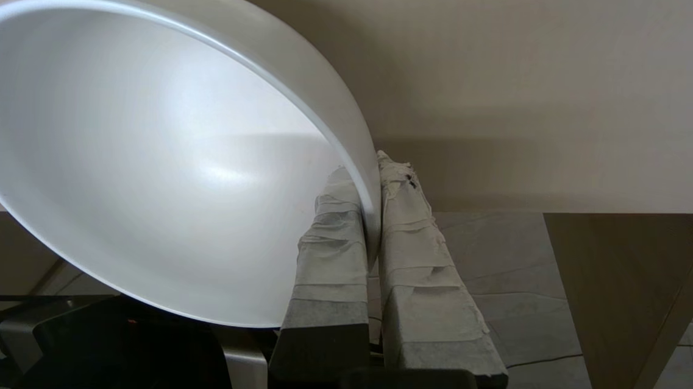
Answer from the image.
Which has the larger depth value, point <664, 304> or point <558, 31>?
point <664, 304>
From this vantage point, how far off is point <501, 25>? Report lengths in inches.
around 5.3in
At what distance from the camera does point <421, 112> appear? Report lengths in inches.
around 6.4in
